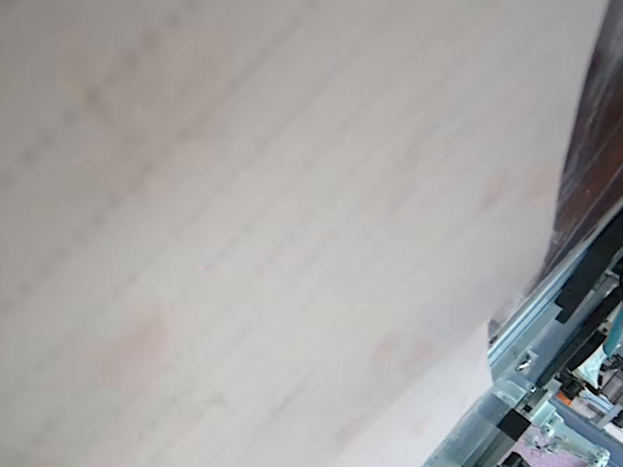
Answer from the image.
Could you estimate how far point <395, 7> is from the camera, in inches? 2.2 inches.
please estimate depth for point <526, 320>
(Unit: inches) 11.8 inches.
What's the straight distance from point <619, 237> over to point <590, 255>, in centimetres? 1.4 centimetres.
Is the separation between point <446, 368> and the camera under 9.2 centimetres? No.
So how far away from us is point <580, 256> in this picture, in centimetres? 30.2 centimetres.
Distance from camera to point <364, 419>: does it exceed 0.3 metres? No.
